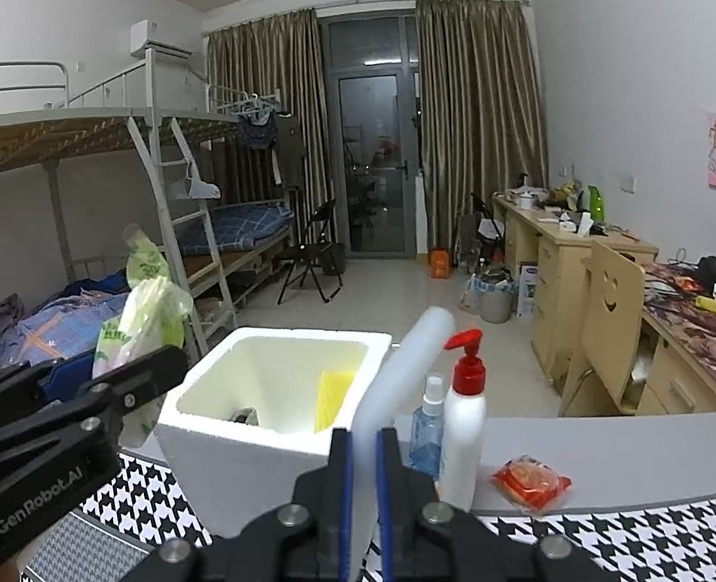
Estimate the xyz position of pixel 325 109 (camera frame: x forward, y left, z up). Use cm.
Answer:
(350.7, 32.1, 180.4)

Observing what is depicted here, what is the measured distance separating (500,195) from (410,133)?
110.3 centimetres

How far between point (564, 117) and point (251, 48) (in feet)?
10.10

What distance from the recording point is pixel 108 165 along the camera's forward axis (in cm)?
241.6

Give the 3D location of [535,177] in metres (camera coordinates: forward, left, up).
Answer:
(3.314, -1.674, 1.125)

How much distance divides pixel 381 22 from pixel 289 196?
6.867 feet

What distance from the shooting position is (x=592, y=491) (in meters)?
0.33

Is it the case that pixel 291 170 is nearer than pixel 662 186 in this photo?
No

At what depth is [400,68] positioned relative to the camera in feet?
11.17

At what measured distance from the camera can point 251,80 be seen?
11.489 feet

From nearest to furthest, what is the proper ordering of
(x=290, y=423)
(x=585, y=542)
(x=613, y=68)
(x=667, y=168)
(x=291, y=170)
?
(x=585, y=542) < (x=290, y=423) < (x=667, y=168) < (x=613, y=68) < (x=291, y=170)

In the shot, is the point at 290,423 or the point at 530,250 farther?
the point at 530,250

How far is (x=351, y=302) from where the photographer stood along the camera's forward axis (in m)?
2.97

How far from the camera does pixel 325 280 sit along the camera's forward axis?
3.47 m

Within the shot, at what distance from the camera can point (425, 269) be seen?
12.051ft

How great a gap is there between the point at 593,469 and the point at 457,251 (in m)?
3.31

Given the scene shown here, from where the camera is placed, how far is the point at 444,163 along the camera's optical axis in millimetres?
3458

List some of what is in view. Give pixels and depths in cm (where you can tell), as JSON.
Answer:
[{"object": "grey table", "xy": [644, 458], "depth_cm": 35.7}, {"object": "small blue spray bottle", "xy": [428, 426], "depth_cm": 37.0}, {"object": "foam box", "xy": [212, 451], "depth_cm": 25.8}, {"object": "yellow sponge", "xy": [334, 398]}, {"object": "orange packet", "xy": [530, 480], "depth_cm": 34.2}, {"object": "white foam tube", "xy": [406, 364], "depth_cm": 13.7}]
